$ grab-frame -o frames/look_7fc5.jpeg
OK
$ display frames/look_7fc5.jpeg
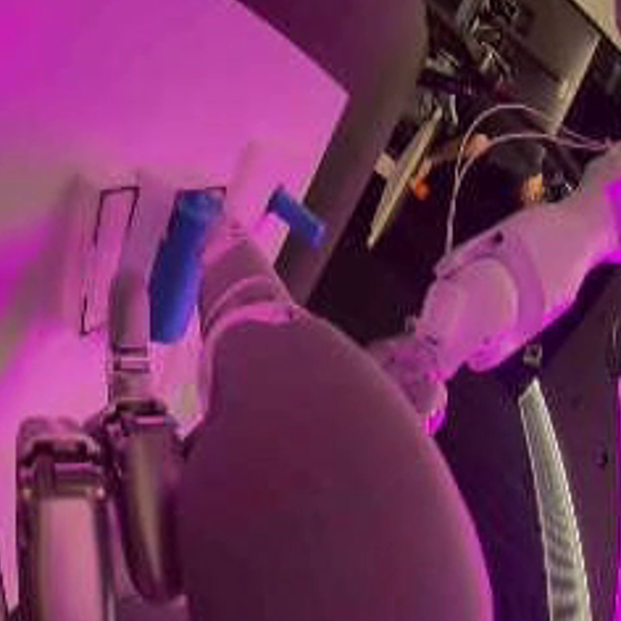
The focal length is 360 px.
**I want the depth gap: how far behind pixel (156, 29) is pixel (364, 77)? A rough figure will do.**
Around 25 cm.

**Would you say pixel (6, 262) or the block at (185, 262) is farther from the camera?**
The block at (185, 262).

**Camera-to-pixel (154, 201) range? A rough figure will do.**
Around 13 cm.

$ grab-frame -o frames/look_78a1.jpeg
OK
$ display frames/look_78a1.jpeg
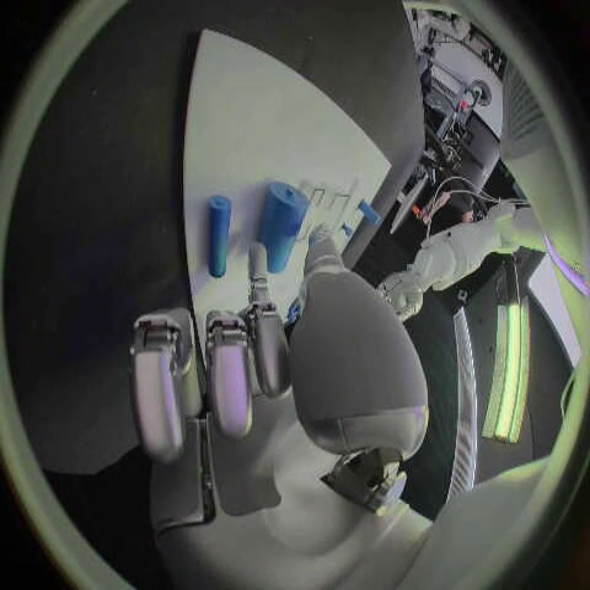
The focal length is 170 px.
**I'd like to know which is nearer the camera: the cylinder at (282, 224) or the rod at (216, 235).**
The rod.

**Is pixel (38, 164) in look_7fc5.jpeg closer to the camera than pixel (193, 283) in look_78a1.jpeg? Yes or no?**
Yes.

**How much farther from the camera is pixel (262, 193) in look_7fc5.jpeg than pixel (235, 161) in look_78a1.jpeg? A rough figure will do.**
16 cm.

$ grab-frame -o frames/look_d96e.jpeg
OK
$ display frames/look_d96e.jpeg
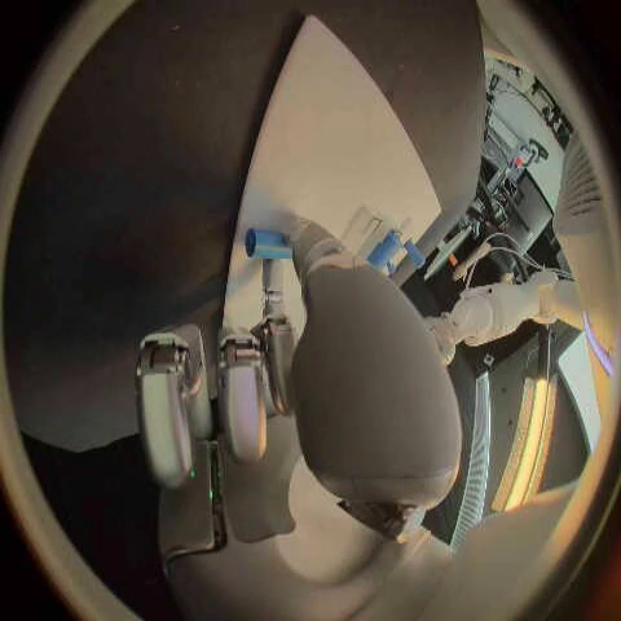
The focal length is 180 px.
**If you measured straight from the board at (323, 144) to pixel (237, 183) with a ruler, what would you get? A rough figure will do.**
Around 5 cm.

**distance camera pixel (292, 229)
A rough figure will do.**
Around 12 cm.

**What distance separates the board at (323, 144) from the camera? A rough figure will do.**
Around 9 cm.

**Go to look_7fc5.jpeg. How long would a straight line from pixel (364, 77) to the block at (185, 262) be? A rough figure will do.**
Around 30 cm.

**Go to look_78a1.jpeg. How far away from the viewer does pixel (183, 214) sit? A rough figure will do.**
Around 9 cm.

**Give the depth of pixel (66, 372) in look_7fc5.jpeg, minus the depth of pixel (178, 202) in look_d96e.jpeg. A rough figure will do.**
7 cm.

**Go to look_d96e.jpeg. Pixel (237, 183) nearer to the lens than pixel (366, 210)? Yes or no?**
Yes.

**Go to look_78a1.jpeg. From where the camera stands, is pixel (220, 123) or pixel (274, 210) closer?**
Pixel (220, 123).

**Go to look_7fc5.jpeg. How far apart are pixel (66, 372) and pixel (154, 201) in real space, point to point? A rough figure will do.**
Around 8 cm.

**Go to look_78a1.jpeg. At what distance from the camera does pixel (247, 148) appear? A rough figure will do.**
Around 9 cm.

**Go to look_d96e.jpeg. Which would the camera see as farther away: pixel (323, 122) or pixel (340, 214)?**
Pixel (340, 214).

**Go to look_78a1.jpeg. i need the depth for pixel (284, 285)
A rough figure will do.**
Around 28 cm.

